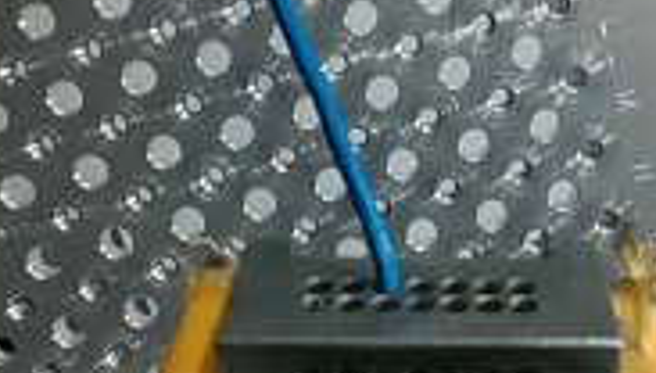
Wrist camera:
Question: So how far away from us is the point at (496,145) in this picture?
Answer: 28.8 cm

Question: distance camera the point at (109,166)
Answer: 29.2 cm

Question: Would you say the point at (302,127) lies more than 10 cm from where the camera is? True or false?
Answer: true

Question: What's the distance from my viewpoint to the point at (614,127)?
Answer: 28.6 cm

